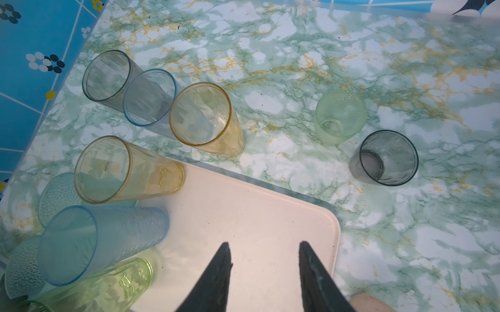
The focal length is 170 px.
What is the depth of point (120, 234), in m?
0.236
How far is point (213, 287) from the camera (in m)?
0.063
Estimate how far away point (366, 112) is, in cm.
25.7
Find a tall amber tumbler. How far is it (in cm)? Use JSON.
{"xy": [143, 178], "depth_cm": 24.3}
